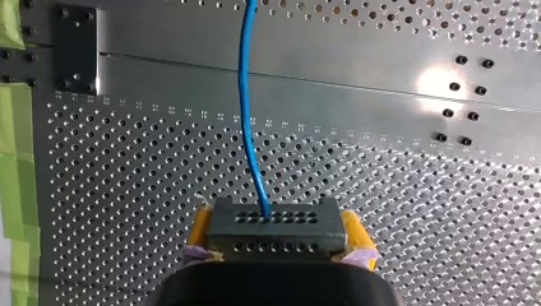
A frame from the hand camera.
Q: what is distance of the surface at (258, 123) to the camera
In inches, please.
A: 18.4 inches
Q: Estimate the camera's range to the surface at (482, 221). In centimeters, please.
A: 48.9 centimeters
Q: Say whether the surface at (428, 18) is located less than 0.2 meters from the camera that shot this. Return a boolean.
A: false
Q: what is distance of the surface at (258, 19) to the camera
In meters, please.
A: 0.433 meters
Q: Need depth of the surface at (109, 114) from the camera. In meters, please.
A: 0.474 meters
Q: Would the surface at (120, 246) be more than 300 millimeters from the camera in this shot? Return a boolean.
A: true
